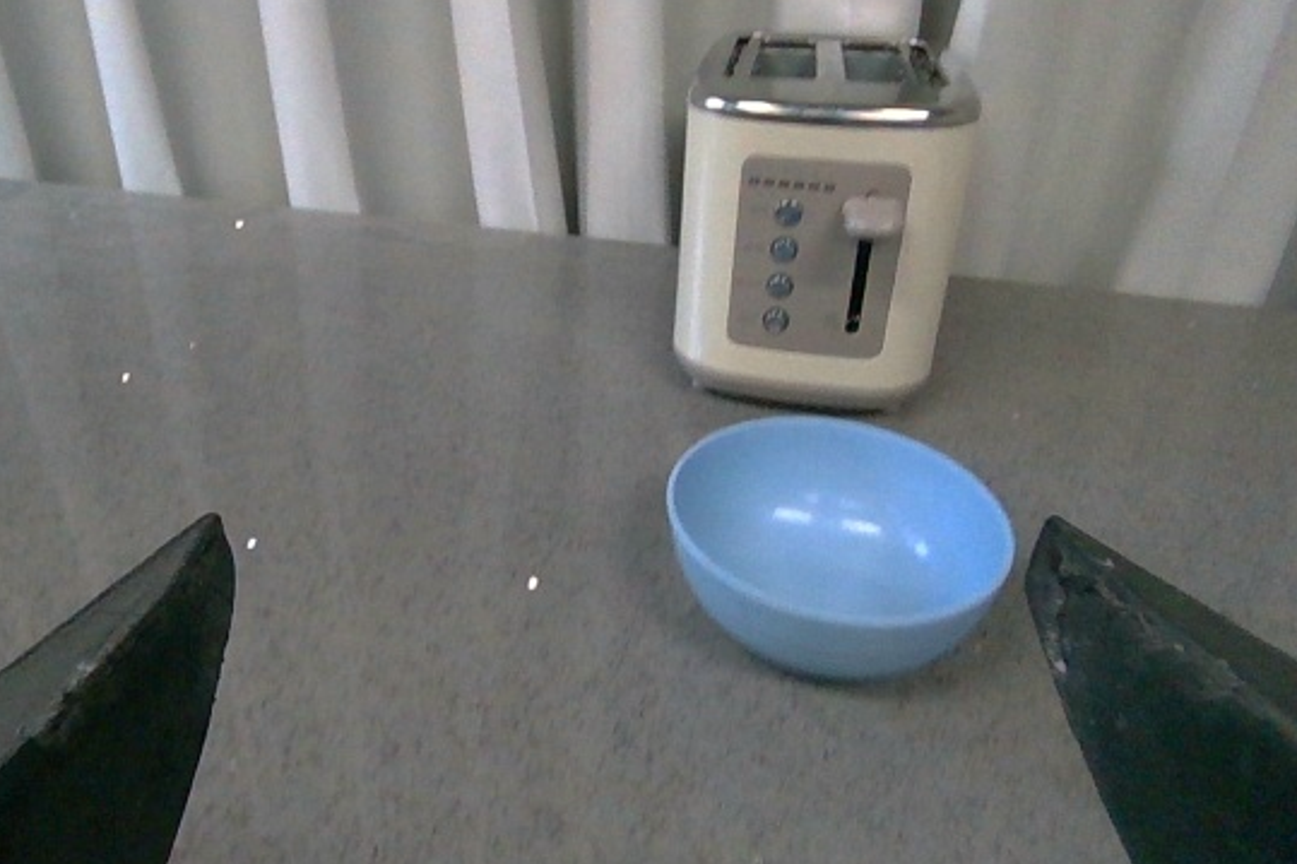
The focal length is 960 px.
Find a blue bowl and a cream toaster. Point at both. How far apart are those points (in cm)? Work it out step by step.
Blue bowl: at (843, 549), depth ≈ 41.9 cm
Cream toaster: at (826, 143), depth ≈ 48.6 cm
Offset across the image ≈ 19.3 cm
Depth offset = 48.6 − 41.9 = 6.7 cm
Straight-line distance = √(offset across the image² + depth offset²) = √(19.3² + 6.7²) = 20.4 cm
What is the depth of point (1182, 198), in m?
0.673
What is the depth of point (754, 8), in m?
0.684
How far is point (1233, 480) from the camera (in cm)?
48.6
